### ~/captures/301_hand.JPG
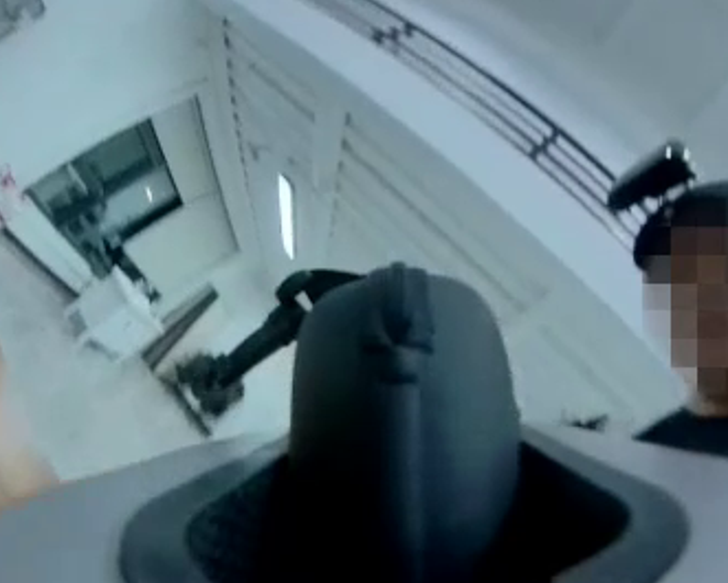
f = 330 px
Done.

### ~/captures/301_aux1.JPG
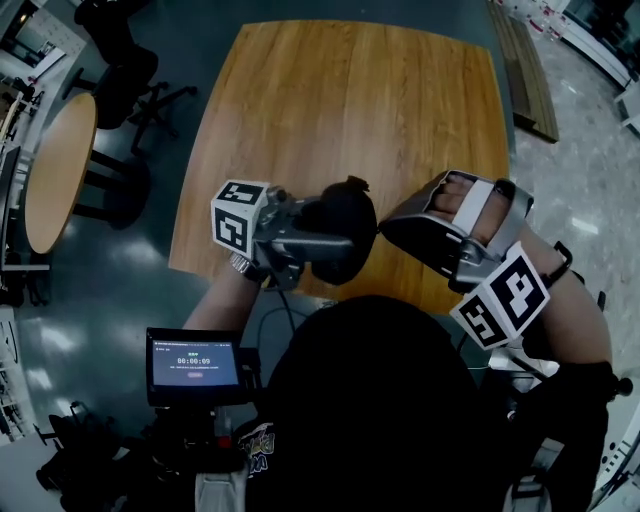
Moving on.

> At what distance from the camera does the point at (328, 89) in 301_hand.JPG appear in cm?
Its depth is about 176 cm.
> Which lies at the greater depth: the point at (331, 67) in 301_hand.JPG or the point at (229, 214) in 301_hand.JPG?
The point at (229, 214) in 301_hand.JPG is farther.
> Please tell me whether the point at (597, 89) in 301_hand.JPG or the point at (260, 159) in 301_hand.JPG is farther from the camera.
The point at (260, 159) in 301_hand.JPG is further away.
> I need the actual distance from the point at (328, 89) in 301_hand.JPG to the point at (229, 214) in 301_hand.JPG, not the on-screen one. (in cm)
Somewhere around 349 cm.
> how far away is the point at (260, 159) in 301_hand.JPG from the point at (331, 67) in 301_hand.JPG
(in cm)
I get 201 cm.
